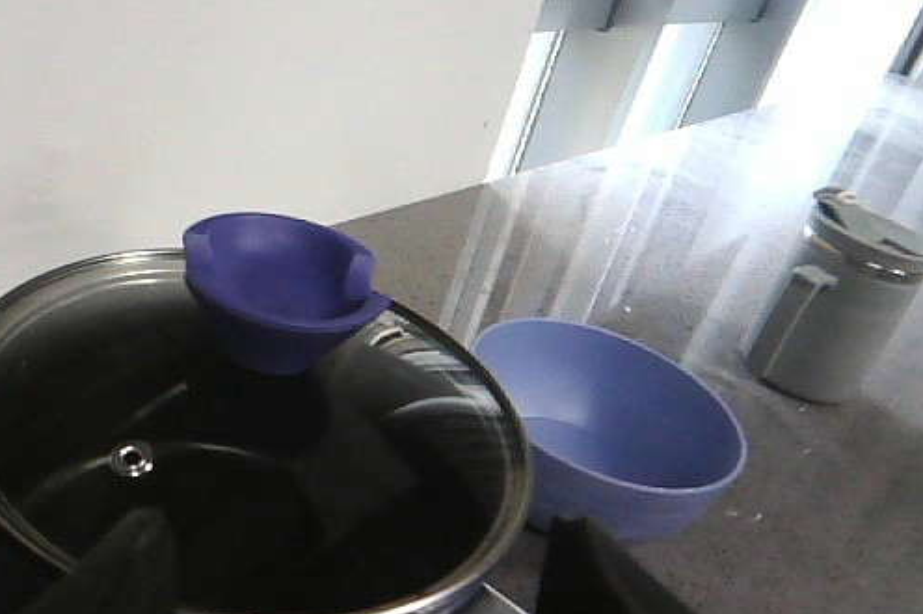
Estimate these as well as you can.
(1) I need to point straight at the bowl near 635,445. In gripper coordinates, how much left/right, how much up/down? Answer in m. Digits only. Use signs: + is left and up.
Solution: (-0.162, -0.186)
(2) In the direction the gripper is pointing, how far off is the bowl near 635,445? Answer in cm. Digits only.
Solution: 37.6
